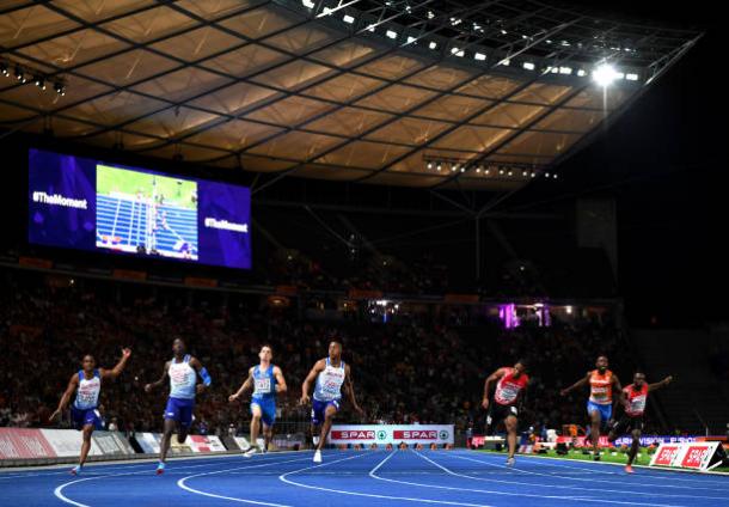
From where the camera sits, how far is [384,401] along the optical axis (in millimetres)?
54188

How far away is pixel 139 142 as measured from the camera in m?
52.3

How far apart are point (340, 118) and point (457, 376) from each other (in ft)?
51.6

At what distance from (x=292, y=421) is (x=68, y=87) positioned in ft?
56.2

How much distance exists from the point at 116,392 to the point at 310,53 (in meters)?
15.6

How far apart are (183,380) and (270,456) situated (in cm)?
1628

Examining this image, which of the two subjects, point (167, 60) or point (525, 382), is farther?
point (167, 60)

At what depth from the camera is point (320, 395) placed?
776 inches

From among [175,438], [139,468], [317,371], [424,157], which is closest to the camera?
[317,371]

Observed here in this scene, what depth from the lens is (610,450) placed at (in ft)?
105

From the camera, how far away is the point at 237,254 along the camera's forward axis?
172 ft

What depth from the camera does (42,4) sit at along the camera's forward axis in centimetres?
3616

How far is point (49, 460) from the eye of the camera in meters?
27.6

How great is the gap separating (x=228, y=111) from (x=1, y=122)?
1001 cm

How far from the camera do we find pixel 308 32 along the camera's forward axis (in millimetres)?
41969

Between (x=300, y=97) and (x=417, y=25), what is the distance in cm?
737

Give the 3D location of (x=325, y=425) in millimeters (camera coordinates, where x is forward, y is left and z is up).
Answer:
(20109, 727, -3211)

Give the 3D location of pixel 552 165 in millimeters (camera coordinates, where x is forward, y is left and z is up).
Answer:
(61438, -10767, 5024)

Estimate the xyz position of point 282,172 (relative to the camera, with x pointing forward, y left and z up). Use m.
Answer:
(59.25, 4.52, 4.45)

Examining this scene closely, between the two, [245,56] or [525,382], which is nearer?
[525,382]

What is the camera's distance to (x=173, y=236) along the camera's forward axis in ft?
163

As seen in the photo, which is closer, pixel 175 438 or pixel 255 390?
pixel 255 390

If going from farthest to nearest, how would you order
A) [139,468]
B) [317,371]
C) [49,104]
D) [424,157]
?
[424,157] → [49,104] → [139,468] → [317,371]
